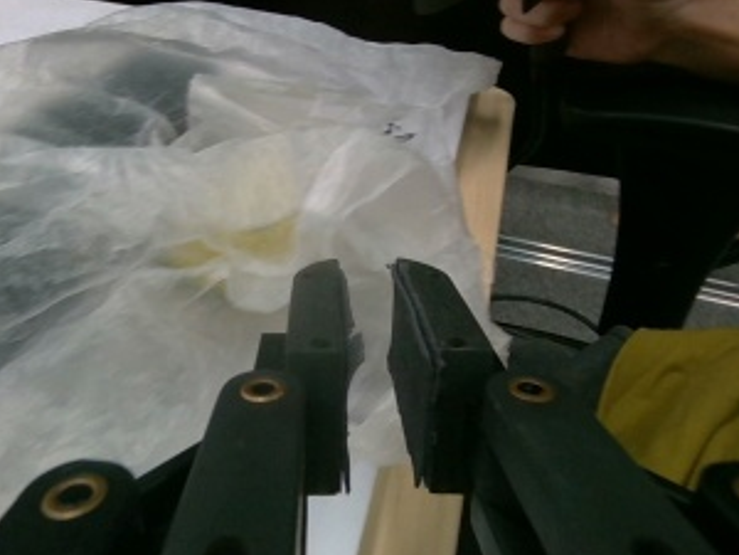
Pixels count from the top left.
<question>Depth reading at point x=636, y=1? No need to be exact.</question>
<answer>32 cm</answer>
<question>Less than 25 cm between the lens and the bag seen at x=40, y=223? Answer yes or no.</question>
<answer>yes</answer>
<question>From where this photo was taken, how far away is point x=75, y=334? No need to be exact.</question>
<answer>14 cm</answer>
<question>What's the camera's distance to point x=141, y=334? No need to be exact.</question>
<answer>15 cm</answer>
